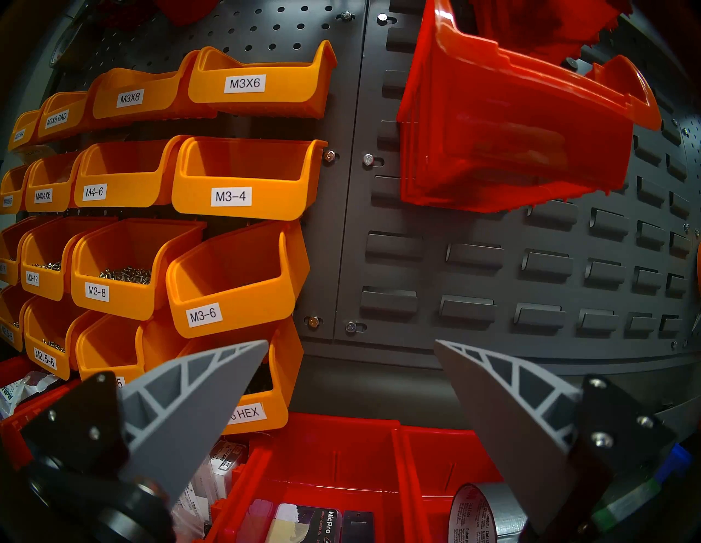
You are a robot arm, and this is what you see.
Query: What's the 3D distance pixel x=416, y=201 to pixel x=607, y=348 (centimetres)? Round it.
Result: Approximately 26 centimetres
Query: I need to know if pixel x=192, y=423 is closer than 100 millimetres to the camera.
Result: Yes
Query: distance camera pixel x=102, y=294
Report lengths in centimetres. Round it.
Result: Approximately 17 centimetres
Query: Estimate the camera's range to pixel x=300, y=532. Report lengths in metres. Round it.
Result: Approximately 0.16 metres
